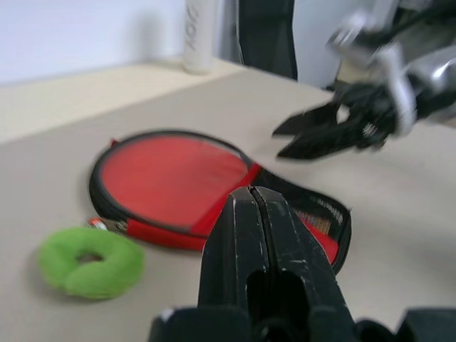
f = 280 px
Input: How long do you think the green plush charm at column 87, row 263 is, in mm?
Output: 79 mm
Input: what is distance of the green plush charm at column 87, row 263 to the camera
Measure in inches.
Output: 8.6 in
